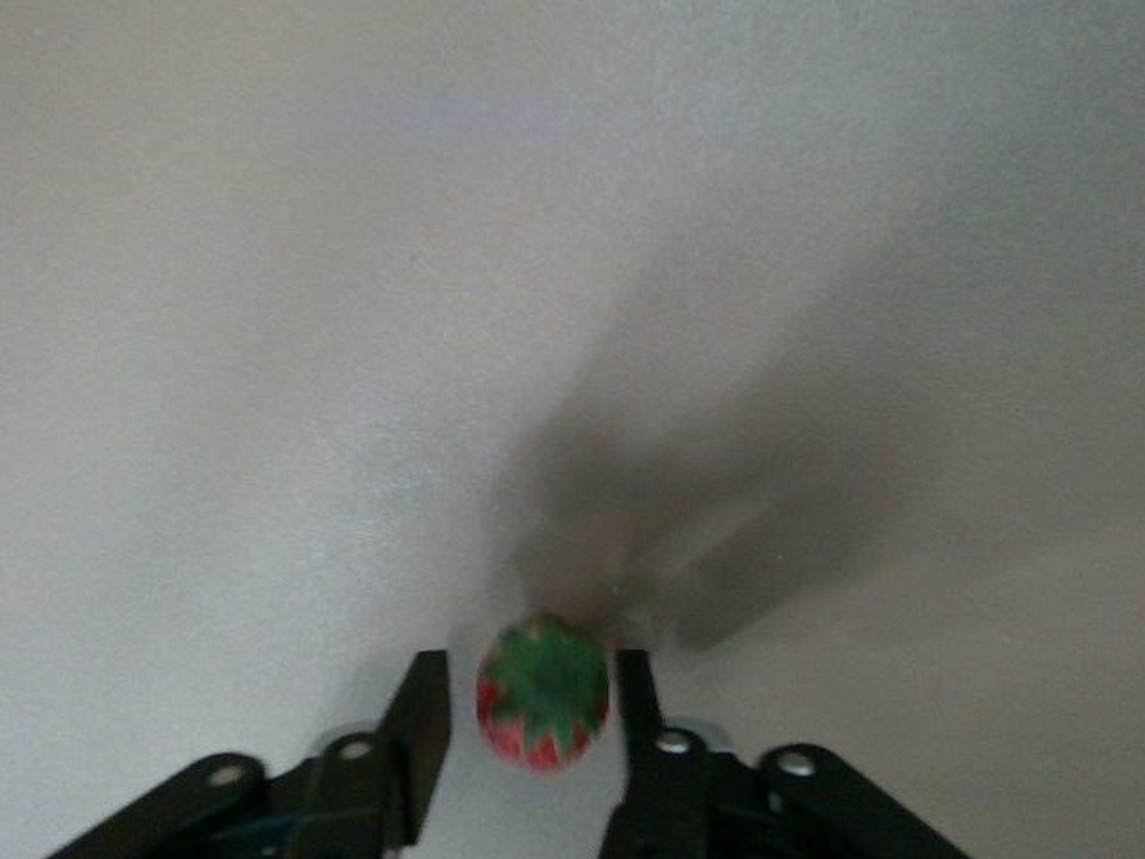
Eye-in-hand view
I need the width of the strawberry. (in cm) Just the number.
2.9
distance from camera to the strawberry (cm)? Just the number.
14.5
